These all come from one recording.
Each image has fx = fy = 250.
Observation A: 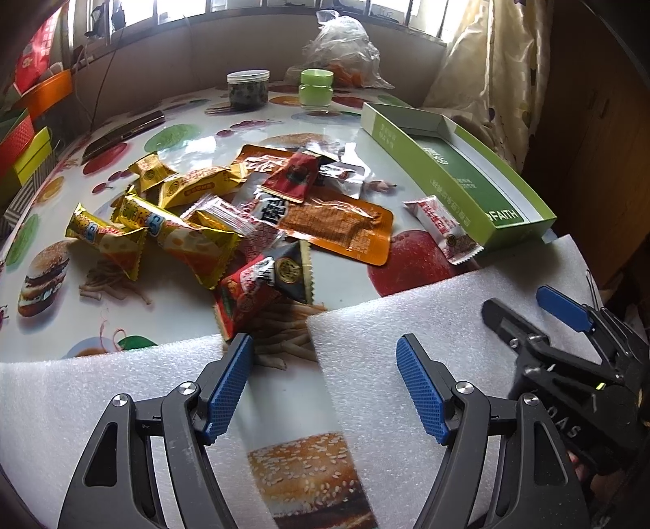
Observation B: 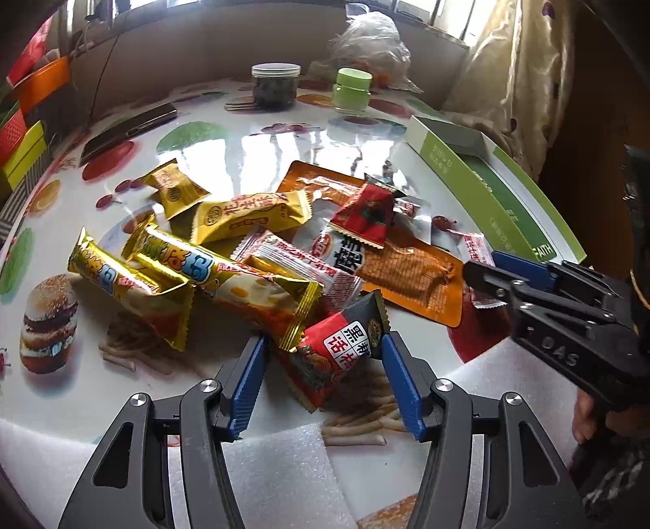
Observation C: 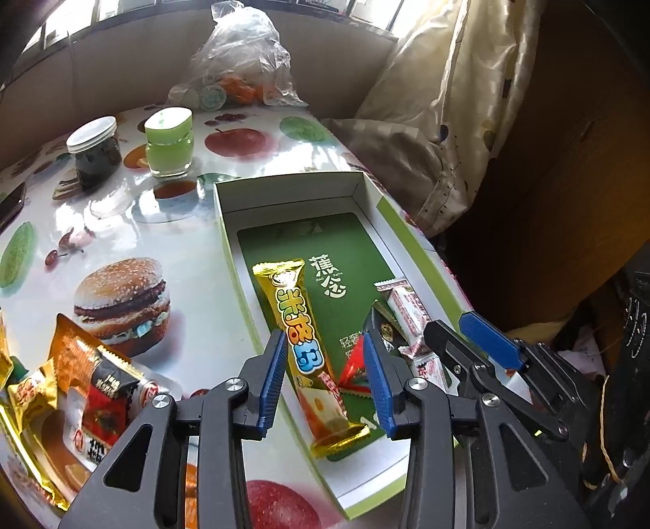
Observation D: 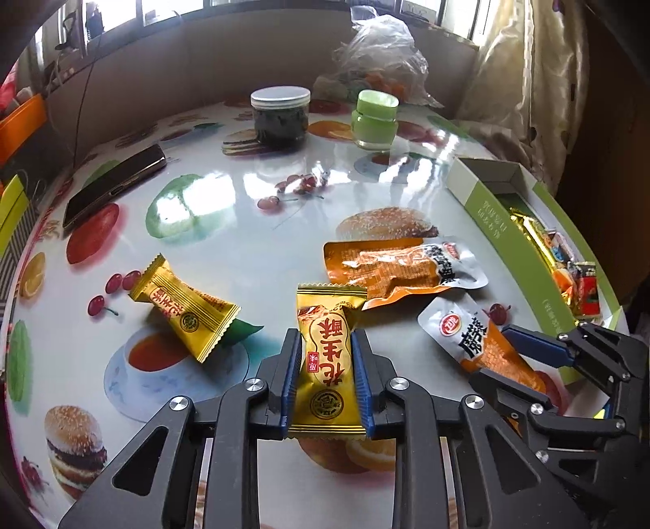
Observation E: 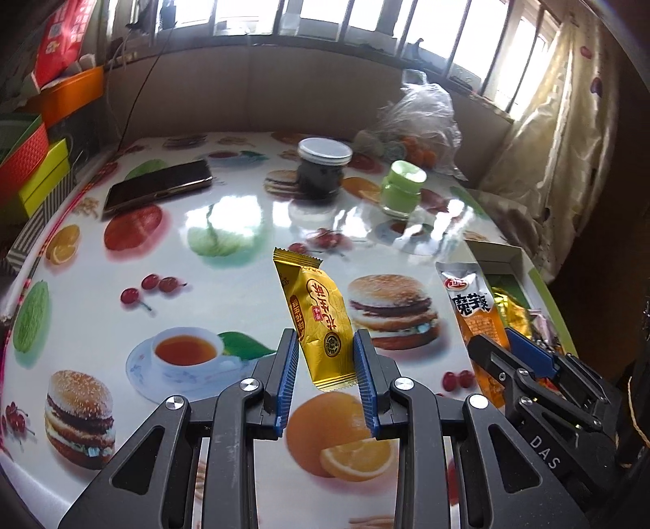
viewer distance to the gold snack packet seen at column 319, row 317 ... 11 cm.
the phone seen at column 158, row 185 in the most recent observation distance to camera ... 27 cm.
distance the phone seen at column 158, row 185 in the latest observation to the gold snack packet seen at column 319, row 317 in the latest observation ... 30 cm.
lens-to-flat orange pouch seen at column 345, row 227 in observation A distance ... 17 cm.
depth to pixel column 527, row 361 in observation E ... 13 cm.
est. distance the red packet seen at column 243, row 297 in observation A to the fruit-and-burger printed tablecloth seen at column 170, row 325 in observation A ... 5 cm.
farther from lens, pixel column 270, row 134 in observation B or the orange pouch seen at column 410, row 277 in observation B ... Pixel column 270, row 134 in observation B.
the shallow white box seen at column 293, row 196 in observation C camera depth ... 22 cm.
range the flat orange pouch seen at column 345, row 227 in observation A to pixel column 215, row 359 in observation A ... 12 cm.
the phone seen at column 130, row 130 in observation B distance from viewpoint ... 23 cm.
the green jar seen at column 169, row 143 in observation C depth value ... 19 cm.
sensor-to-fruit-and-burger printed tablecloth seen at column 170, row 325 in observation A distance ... 12 cm.
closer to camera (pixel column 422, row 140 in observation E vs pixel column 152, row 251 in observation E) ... Pixel column 152, row 251 in observation E.
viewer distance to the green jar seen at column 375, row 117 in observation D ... 24 cm.
